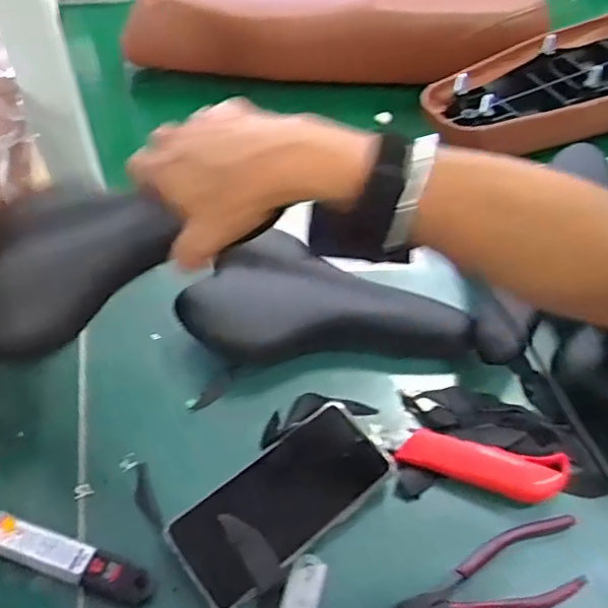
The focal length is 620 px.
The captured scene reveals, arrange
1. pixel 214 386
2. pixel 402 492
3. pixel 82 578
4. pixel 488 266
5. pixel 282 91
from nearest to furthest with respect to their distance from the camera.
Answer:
pixel 488 266 < pixel 82 578 < pixel 402 492 < pixel 214 386 < pixel 282 91

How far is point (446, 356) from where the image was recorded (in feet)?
1.881

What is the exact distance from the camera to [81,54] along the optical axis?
1088 millimetres

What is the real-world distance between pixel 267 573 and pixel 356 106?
67.3 centimetres

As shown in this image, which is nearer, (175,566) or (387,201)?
(387,201)

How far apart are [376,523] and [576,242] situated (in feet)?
0.894

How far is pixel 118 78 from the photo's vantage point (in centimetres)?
109.4

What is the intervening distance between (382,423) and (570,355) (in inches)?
6.84

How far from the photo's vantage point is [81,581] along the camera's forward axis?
1.431 ft

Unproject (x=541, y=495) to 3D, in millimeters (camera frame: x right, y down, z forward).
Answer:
(187, 151, 486)

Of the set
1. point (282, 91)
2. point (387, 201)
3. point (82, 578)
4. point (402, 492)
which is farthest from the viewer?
point (282, 91)

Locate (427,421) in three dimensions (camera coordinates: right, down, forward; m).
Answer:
(0.106, 0.101, 0.532)

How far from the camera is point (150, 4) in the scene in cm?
80.0

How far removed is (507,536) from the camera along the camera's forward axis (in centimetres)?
46.5

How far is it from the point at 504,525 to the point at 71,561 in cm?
32.0

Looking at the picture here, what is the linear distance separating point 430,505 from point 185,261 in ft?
0.908

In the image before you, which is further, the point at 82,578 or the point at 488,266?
the point at 82,578

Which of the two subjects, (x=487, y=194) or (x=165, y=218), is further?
(x=165, y=218)

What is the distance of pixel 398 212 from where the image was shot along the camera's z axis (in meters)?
0.318

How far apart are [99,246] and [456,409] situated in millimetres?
324

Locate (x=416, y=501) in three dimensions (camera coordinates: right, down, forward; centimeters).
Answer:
(8.9, 15.5, 48.9)

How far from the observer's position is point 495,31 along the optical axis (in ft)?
2.731

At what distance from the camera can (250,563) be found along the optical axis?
1.443 ft
